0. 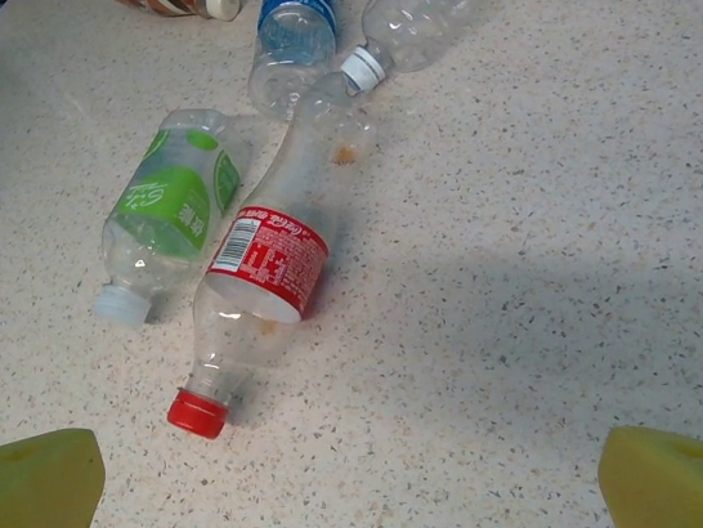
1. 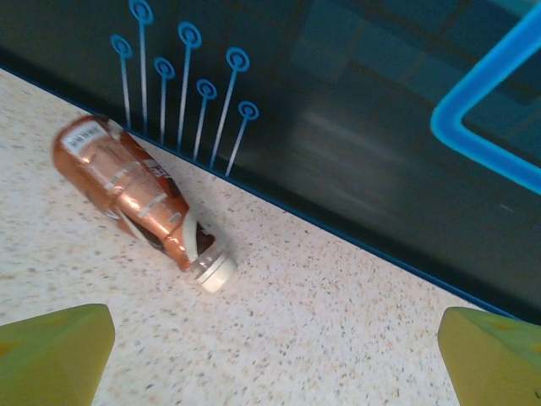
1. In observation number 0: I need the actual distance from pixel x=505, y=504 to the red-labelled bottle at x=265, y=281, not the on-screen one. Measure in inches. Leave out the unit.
6.4
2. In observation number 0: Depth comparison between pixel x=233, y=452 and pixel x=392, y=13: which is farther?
pixel x=392, y=13
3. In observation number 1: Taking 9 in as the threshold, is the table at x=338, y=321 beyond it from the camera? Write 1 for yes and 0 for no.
1
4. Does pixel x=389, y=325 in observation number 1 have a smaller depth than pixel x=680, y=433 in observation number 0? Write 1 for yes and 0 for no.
0
